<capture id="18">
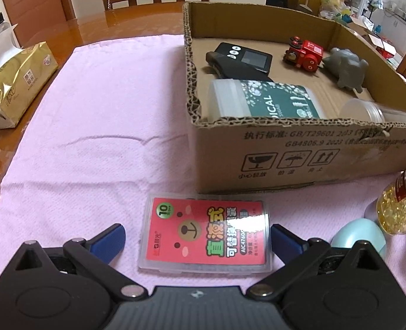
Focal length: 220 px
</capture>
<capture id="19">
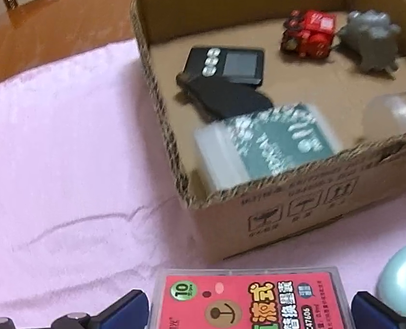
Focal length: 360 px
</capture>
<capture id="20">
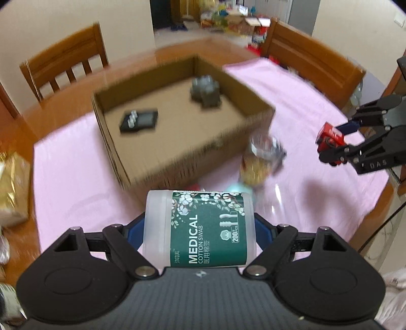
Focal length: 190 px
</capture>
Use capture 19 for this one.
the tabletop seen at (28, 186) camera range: 11 in
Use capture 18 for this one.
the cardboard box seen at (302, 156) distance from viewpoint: 5 in
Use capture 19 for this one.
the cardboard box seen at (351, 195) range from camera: 8 in
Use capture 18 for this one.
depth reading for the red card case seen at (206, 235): 5 in
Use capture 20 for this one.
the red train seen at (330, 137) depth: 8 in
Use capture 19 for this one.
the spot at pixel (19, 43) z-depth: 17 in
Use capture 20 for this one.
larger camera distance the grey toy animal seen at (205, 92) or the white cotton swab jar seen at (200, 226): The grey toy animal
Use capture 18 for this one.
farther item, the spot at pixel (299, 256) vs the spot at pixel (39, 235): The spot at pixel (39, 235)
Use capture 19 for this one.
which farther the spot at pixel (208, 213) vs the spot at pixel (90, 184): The spot at pixel (90, 184)
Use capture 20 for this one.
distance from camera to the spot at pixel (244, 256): 4 in
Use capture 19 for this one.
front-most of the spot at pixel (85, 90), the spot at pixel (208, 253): The spot at pixel (208, 253)
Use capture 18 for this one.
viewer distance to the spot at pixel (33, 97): 9 in
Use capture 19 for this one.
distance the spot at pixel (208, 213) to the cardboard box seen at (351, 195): 4 in
